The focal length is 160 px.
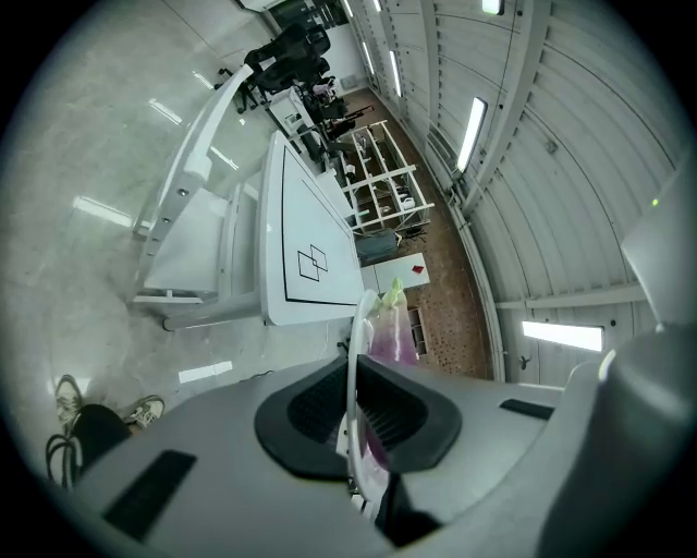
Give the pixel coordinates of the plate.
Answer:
(354, 350)

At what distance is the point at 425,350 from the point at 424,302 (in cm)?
87.7

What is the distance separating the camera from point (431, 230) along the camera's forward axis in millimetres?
2766

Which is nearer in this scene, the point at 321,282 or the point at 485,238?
the point at 321,282

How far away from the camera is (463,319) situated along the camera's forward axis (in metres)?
2.563

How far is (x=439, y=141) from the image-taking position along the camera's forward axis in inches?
87.54

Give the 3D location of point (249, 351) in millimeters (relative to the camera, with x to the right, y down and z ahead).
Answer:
(-677, 504, 978)

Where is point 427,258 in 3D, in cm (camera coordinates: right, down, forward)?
(140.3, -34.6, 276.0)

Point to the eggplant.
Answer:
(392, 335)

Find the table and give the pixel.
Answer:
[310, 256]

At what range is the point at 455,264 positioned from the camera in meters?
2.641

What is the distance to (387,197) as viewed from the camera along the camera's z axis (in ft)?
9.678

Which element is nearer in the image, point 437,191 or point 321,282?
point 321,282

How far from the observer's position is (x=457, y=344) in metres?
2.554

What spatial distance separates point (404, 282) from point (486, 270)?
1.745 m

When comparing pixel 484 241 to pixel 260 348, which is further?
pixel 484 241

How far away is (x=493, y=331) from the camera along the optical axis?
2.095 meters

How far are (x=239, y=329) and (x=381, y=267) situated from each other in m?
1.918

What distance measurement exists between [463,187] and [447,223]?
0.713 meters

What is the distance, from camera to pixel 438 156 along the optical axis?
2.434 metres
